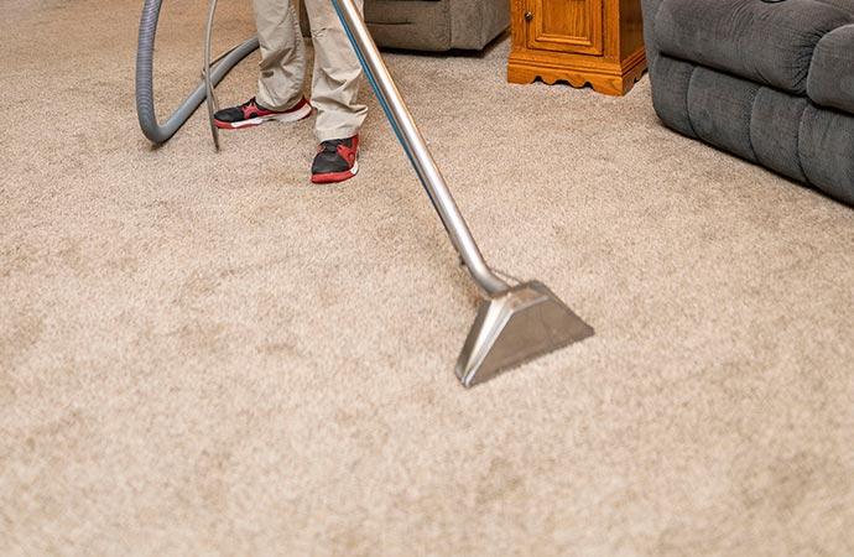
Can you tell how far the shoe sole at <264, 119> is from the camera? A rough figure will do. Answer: 419 centimeters
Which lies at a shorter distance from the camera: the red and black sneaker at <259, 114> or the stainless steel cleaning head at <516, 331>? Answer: the stainless steel cleaning head
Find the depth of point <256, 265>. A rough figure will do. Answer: 335 centimeters
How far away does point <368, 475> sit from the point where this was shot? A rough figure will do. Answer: 273 centimeters
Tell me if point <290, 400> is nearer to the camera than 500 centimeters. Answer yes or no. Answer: yes
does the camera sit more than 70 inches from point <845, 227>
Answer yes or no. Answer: yes
